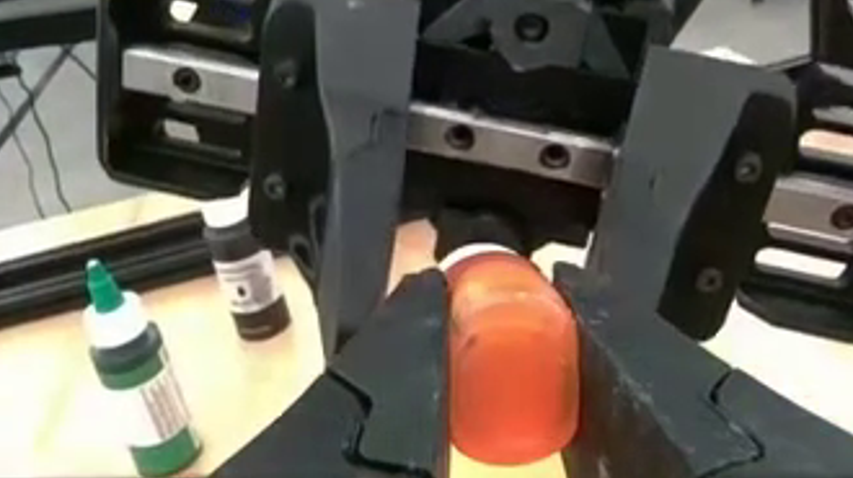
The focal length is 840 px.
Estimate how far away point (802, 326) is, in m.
0.189
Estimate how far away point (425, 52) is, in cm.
18.1
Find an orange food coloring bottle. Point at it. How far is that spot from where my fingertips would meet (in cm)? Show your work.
Where the fingertips would meet: at (490, 292), depth ≈ 11.0 cm
Orange food coloring bottle: at (505, 355), depth ≈ 8.8 cm
Forward = object depth - fingertip depth = 8.8 - 11.0 = -2.2 cm
Right of the fingertips ≈ 0.0 cm
Down from the fingertips ≈ 0.3 cm
Straight-line distance = √(forward² + right² + down²) = √((-2.2)² + 0.0² + 0.3²) = 2.2 cm
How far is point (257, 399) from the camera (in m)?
0.475
